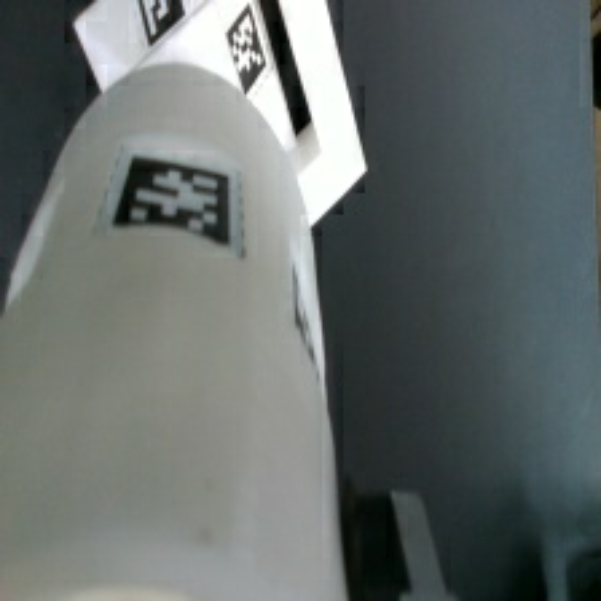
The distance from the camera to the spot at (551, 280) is 338 millimeters.
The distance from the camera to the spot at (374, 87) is 260 millimeters.
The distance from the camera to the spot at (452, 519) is 406 millimeters.
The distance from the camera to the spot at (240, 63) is 220 millimeters.
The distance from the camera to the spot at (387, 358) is 327 millimeters.
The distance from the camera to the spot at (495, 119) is 284 millimeters.
